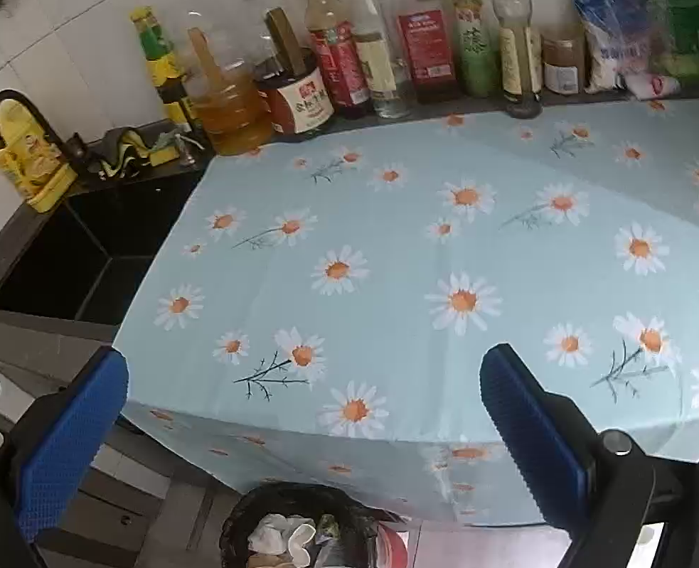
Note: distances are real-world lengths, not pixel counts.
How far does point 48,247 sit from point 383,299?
2.386 ft

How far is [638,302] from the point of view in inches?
12.62

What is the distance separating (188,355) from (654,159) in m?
0.563

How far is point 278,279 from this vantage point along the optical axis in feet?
1.498

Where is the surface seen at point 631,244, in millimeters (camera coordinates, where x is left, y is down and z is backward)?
(-273, -29, -356)

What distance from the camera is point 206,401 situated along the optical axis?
1.250 feet

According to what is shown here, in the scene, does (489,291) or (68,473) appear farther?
(489,291)

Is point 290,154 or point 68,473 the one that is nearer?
point 68,473

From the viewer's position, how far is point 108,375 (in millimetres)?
98

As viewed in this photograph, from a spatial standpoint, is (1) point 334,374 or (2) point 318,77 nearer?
(1) point 334,374

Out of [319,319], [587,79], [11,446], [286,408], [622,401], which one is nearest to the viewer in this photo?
[11,446]

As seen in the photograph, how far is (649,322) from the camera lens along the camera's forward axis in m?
0.306

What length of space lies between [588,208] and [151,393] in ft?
1.576

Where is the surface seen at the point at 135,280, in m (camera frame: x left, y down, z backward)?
(0.440, 0.001, -0.828)

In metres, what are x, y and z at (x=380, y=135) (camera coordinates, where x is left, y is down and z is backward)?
(-0.046, -0.202, -0.576)

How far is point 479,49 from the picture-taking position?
20.13 inches

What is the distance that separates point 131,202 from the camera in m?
0.740

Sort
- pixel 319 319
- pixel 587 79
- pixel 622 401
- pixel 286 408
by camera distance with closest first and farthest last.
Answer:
pixel 622 401, pixel 286 408, pixel 319 319, pixel 587 79

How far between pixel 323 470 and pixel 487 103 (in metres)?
0.517

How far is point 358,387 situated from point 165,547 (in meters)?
1.162

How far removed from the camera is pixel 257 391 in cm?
37.5

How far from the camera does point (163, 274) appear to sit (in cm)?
51.2

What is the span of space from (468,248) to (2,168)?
88.2cm
